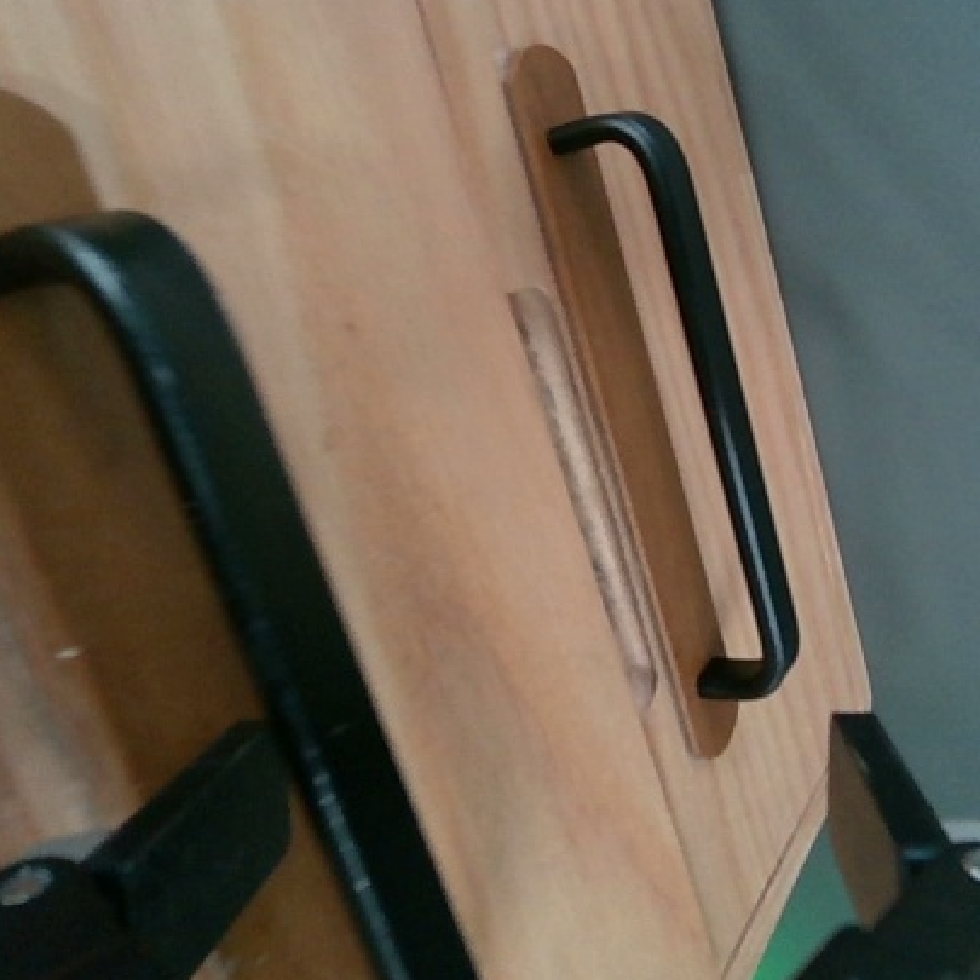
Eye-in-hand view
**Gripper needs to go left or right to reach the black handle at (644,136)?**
Right

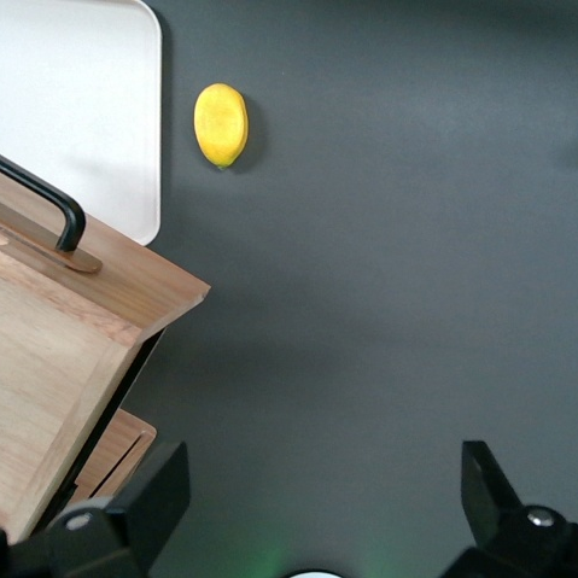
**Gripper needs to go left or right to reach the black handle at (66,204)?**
Left

